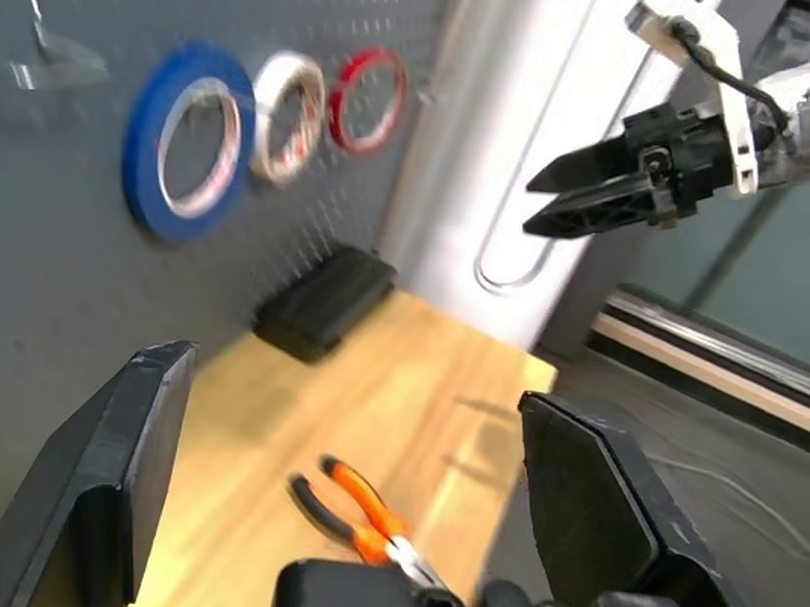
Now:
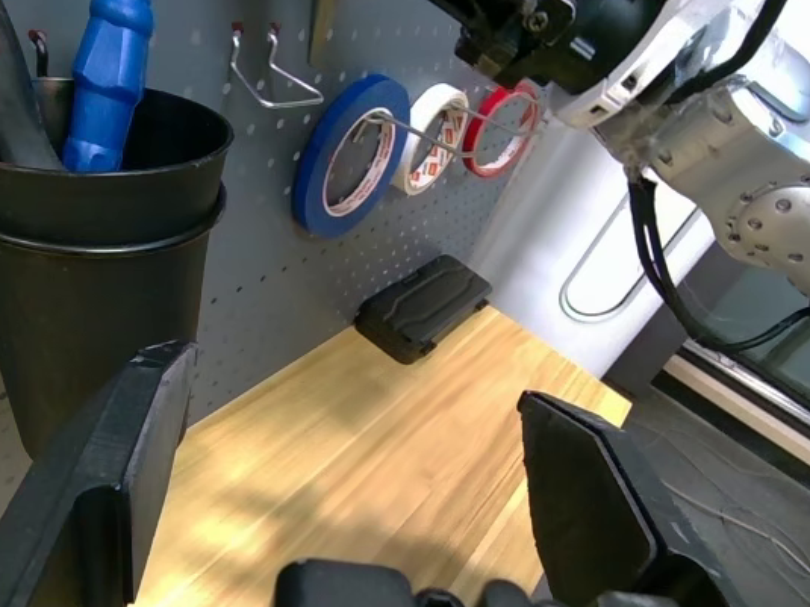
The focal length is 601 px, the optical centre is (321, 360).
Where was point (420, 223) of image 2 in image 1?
[302, 212]
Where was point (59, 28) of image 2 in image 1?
out of view
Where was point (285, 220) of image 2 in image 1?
[127, 225]
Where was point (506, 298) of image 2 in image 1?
[418, 281]
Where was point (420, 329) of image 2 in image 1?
[322, 325]
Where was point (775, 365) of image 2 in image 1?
[697, 309]
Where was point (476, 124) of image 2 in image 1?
[337, 95]
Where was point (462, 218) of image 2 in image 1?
[354, 203]
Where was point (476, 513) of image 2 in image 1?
[404, 513]
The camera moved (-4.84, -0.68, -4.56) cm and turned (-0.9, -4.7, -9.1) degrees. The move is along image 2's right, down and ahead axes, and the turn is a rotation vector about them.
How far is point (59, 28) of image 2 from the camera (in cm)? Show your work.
In image 1: out of view, so can't triangulate
Depth ~ 21.4 cm
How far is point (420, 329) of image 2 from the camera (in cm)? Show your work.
In image 1: (322, 325)
Lens distortion: small
Corrected for the turn = (322, 325) rotated by (0.9, 4.7, 9.1) degrees = (378, 320)
Disparity in x = 378 - 420 = -42 px
Pixels from centre = 378 - 321 = 57 px
Depth = (focal length * move right - pixels from centre * move ahead) / disparity = (601 * (-4.84) - 57 * (-4.56)) / (-42) = (-2908.84 - (-259.92)) / (-42) = -2648.92 / (-42) = 63.1 cm
